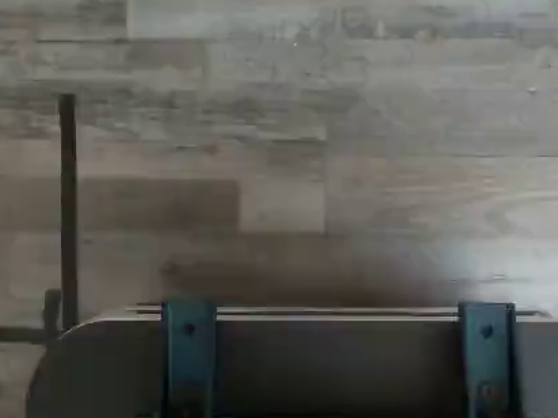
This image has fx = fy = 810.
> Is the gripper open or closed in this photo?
The gripper appears to be open, as its two teal fingers are widely separated.
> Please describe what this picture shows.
The picture shows a wood-patterned, plank-style surface viewed from above, with a dark grey rounded piece and two teal parts along the bottom edge and a thin dark bar at the left.
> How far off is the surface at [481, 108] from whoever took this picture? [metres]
0.982 m
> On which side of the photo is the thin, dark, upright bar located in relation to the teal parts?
The thin dark bar is to the left of both teal parts.
